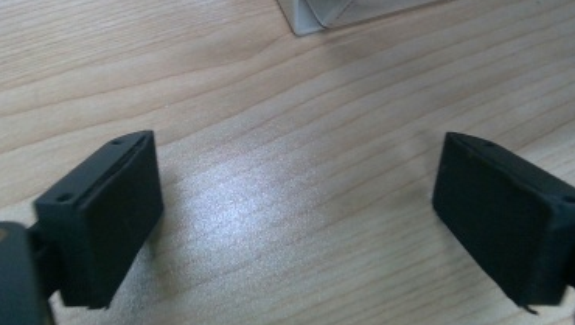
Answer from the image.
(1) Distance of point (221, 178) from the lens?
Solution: 10.5 cm
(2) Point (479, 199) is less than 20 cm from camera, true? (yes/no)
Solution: yes
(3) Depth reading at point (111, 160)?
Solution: 7.2 cm
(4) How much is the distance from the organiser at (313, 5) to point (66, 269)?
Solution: 10.8 cm
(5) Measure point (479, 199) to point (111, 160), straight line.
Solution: 8.3 cm
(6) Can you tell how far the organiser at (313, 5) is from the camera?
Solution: 12.0 cm
